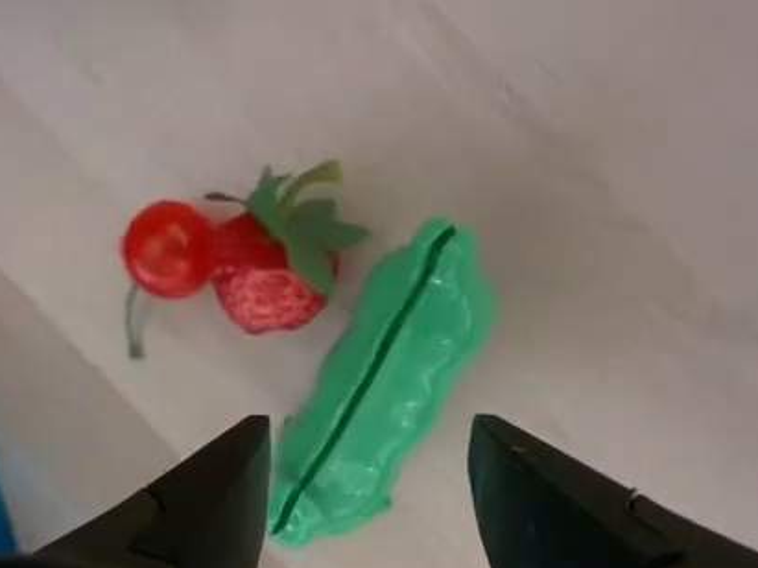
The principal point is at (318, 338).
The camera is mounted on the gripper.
Suppose the camera sits at the origin with axes x right, y down, z forward. Where, in inches, is the glossy green toy pepper? Answer: (0.8, 0.0, 4.8)
